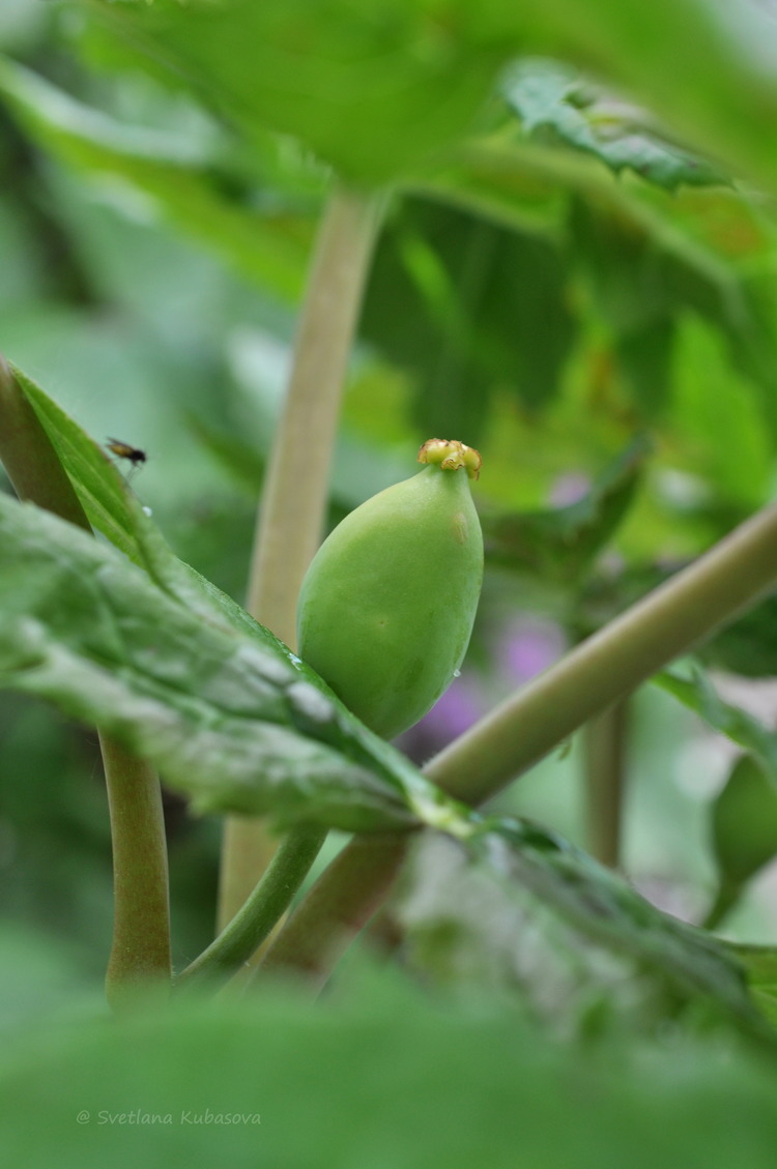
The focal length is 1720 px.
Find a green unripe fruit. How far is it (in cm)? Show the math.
Location: (398, 592)
Opposite edges: (358, 714), (448, 443)
Size in the image = sqrt((448 - 358)^2 + (714 - 443)^2) = 286 px
Physical size: about 4.2 cm
Depth = focal length * physical size / size in the image = 1720 * 4.2 / 286 = 25.3 cm
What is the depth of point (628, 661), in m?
0.243
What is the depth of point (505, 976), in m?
0.210
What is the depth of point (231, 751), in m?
0.222
